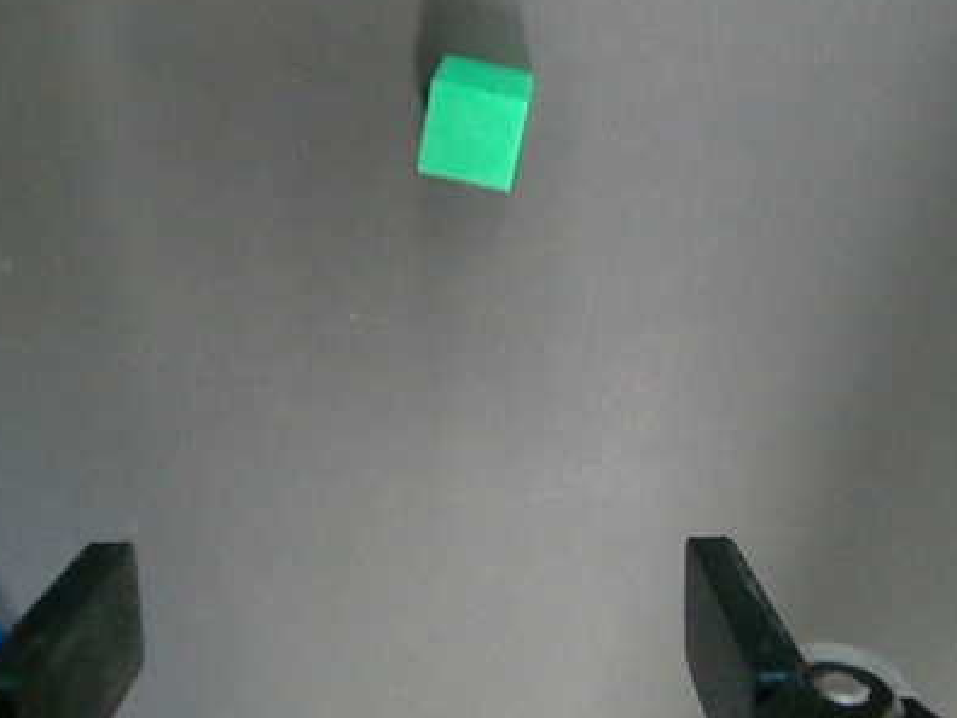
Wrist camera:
**The green cube — how much sideways and how much up or down to line up (centimetres)?**
Right: 1.2 centimeters, up: 9.8 centimeters

**How far is it, along the gripper's heading, from the fingertips to the green cube (centimetres)?**
17.7 centimeters

